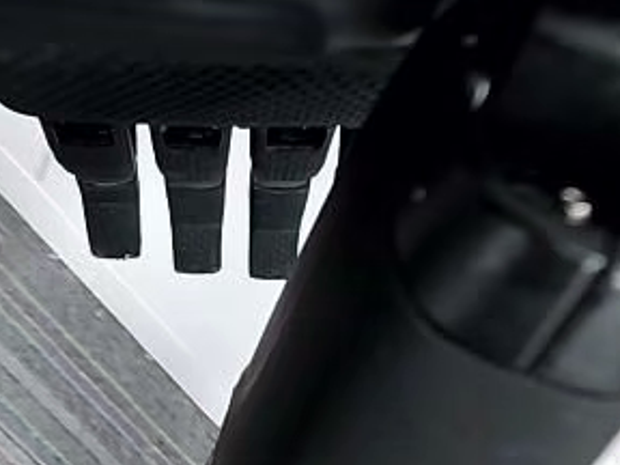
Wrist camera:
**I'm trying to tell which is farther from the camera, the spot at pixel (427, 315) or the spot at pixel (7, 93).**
spot at pixel (7, 93)

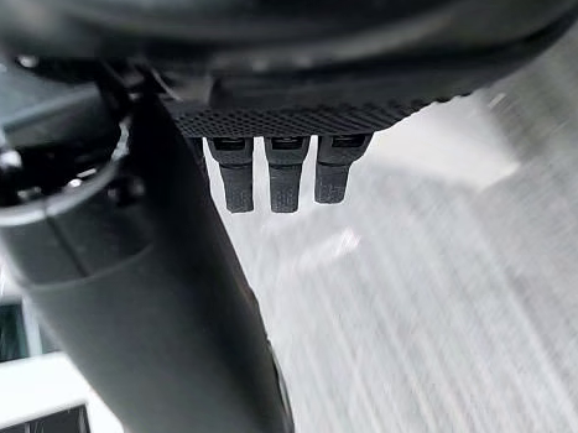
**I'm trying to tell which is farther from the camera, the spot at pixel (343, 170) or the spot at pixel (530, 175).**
spot at pixel (530, 175)

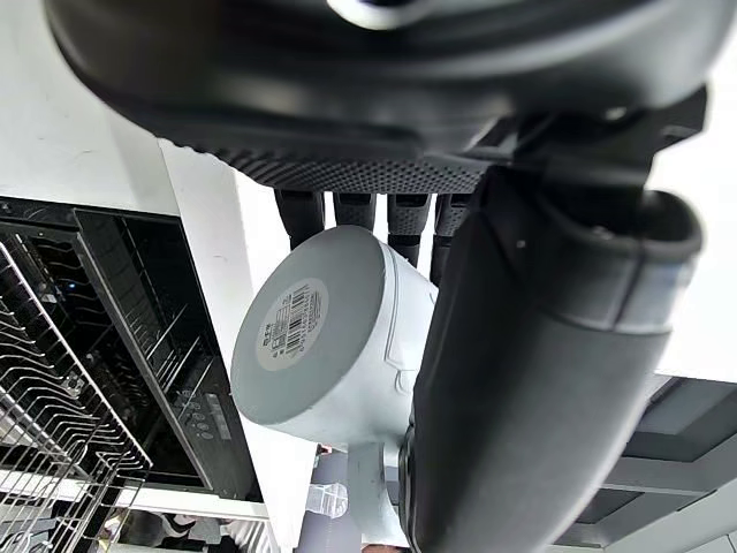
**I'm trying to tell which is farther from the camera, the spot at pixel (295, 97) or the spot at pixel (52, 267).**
spot at pixel (52, 267)

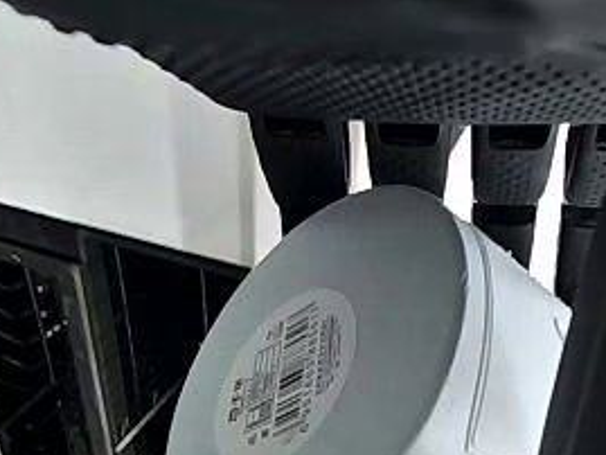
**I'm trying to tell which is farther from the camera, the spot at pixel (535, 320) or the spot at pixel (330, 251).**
spot at pixel (330, 251)

